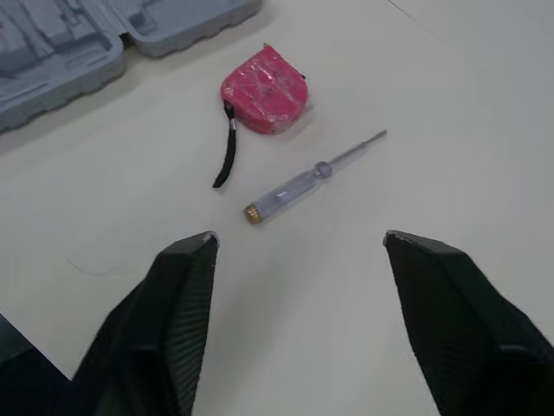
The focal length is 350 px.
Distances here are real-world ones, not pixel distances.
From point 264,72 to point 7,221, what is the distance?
188mm

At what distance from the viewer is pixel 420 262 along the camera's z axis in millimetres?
80

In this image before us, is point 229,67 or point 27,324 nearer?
point 27,324

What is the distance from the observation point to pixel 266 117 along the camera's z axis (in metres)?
0.239

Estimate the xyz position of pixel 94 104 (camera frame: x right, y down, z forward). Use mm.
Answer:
(-124, -70, 230)

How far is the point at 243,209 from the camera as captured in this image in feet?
0.743

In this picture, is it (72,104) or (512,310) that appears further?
(72,104)

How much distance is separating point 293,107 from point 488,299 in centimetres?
20.6

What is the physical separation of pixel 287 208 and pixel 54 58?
18.8cm

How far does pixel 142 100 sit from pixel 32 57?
75mm

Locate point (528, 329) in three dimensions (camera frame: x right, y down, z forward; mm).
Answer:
(45, 22, 60)

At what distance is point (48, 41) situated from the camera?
233mm

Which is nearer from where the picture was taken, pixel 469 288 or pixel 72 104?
pixel 469 288

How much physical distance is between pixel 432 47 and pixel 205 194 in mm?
240

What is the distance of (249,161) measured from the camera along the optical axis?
23.9cm

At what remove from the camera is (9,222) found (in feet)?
0.649

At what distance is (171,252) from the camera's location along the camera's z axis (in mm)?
78

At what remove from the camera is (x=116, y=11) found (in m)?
0.246

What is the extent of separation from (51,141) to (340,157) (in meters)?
0.193

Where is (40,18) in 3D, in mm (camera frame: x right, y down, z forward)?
(-164, -131, 235)

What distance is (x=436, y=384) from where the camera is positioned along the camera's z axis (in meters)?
0.074

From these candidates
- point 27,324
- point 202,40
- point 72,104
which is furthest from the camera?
point 202,40

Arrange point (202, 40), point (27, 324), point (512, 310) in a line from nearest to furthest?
point (512, 310), point (27, 324), point (202, 40)
